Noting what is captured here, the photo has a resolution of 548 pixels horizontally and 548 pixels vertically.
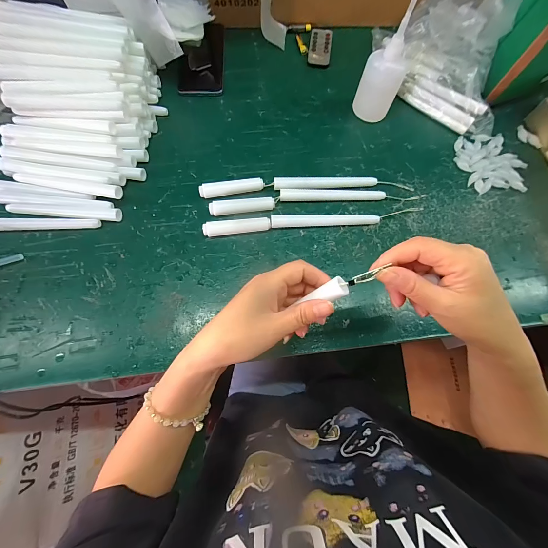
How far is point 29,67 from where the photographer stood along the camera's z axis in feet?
1.158

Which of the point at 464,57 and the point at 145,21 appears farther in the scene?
the point at 464,57

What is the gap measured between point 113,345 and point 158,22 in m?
0.430

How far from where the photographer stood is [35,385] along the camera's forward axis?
31.3 cm

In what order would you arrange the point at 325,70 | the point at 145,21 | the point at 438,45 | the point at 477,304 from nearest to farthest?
1. the point at 477,304
2. the point at 145,21
3. the point at 438,45
4. the point at 325,70

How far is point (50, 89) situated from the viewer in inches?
14.26

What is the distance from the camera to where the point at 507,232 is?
15.44 inches

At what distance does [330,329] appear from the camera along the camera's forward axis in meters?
0.343

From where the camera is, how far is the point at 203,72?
0.635 m

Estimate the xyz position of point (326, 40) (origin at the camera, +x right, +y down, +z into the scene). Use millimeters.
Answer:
(94, -419, 490)

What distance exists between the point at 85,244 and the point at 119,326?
129mm

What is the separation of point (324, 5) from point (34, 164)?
1.763ft

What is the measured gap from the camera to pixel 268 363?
0.515 m

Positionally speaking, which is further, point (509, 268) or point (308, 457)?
point (509, 268)

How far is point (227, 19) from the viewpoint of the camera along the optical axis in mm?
483

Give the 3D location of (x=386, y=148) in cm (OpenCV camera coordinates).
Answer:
(17.8, -19.8, 43.2)

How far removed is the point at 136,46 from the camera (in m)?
0.390

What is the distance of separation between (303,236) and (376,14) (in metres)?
0.428

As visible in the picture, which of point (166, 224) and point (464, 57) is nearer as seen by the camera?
point (166, 224)

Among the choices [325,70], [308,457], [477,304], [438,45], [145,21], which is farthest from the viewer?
[325,70]

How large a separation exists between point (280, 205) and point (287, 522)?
34.1 centimetres

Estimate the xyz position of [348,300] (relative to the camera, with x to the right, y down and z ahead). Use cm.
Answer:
(9.7, 3.4, 35.4)

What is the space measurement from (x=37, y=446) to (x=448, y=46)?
1159 millimetres
